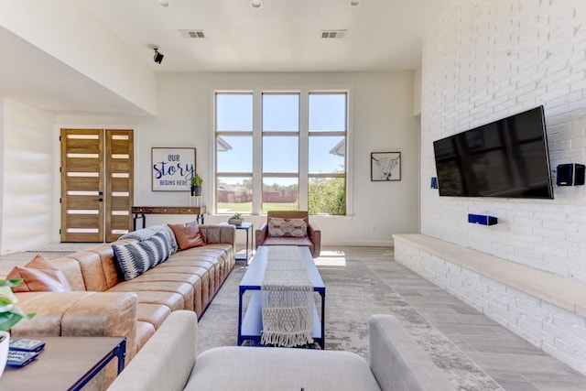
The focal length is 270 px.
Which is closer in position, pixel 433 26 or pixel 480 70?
pixel 480 70

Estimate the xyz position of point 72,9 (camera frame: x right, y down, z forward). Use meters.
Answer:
(-2.76, -2.33, 3.45)

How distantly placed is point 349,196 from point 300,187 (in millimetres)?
1040

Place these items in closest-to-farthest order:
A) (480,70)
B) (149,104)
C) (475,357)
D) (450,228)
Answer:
(475,357), (480,70), (450,228), (149,104)

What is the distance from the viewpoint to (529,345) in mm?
2098

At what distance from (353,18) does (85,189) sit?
6010 millimetres

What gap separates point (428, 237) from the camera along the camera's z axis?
4164 millimetres

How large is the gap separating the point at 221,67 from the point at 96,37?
2130 mm

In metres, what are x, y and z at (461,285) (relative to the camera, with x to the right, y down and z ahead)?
(1.81, 0.97, 2.96)

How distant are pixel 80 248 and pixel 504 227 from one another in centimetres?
669

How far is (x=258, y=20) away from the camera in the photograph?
396 centimetres

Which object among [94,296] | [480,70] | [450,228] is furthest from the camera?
[450,228]

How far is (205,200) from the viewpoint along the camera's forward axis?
19.2 feet

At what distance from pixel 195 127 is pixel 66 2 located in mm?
2749

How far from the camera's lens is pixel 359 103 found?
5.73 m

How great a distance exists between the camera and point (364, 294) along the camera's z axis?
311cm

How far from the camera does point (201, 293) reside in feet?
8.21

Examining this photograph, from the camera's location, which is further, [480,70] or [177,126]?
[177,126]

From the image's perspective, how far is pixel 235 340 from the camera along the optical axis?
2152 millimetres

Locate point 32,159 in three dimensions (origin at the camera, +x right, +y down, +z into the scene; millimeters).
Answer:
(-4890, -670, 5156)

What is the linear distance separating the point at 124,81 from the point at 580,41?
18.6 ft

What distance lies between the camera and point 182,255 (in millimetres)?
3102

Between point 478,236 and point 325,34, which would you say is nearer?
point 478,236
